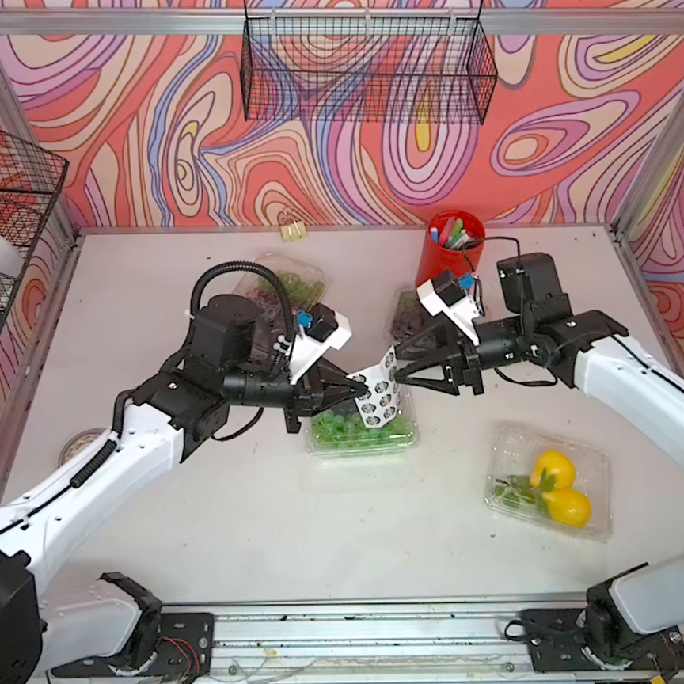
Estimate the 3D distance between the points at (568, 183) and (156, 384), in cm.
95.1
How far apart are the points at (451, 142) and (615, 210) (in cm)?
41.5
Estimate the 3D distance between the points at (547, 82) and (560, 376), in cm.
62.2
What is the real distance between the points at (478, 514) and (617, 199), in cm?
74.2
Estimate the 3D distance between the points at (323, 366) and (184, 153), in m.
0.620
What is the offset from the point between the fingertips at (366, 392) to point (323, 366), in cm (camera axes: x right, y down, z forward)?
-5.3, -3.6, -2.9
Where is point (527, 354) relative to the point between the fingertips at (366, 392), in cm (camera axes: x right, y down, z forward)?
18.2, -5.3, -4.8
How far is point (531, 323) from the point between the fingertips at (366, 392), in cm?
21.1
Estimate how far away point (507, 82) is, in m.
1.029
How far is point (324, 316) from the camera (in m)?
0.625
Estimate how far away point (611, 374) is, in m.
0.561
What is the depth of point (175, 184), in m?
1.184
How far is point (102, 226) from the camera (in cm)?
126.2
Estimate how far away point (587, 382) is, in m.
0.596
